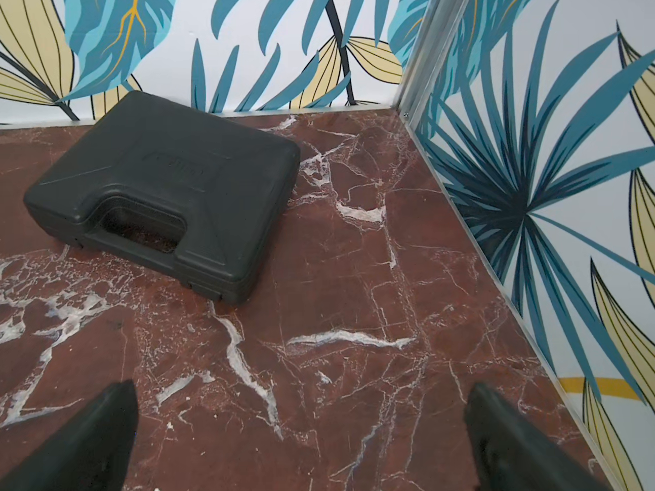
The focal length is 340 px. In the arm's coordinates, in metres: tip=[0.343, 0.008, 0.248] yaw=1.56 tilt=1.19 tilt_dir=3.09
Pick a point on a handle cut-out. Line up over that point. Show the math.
Handle cut-out: pixel (142, 228)
Where the gripper would land: (266, 481)
Gap right in the image ~ -0.142 m
Gap up in the image ~ 0.190 m
Image right, in the arm's axes = (cos(yaw), sin(yaw)) = (cos(1.56), sin(1.56)) = (0.011, 1.000)
Image up, in the arm's axes = (-sin(yaw), cos(yaw)) = (-1.000, 0.011)
Move = gap right * image right + gap up * image up = -0.142 * (0.011, 1.000) + 0.190 * (-1.000, 0.011) = (-0.192, -0.140) m
Goal = tip + move = (0.343, 0.008) + (-0.192, -0.140) = (0.151, -0.132) m
Length of the move = sqrt((-0.192)**2 + (-0.140)**2) = 0.238 m
Lined up before the move (within 0.02 m)? 0.238 >= 0.02, so no
